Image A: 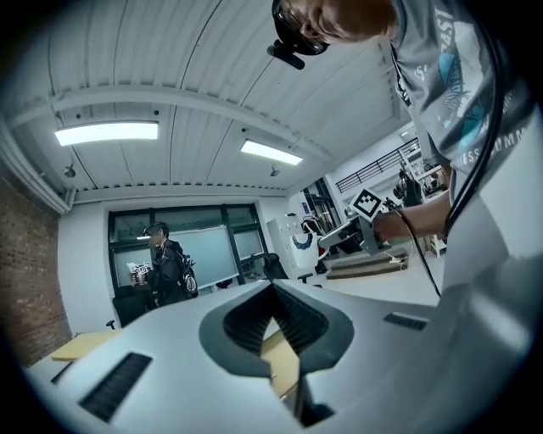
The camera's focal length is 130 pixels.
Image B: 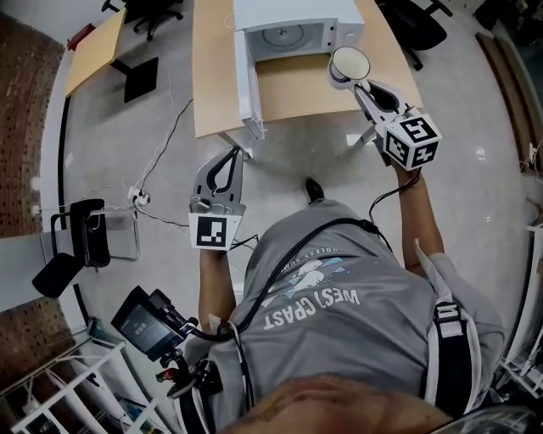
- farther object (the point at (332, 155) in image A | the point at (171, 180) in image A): the point at (332, 155) in image A
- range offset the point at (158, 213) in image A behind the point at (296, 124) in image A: 0.43m
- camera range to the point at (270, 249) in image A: 3.58m
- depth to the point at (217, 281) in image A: 2.66m
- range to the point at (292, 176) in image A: 3.61m
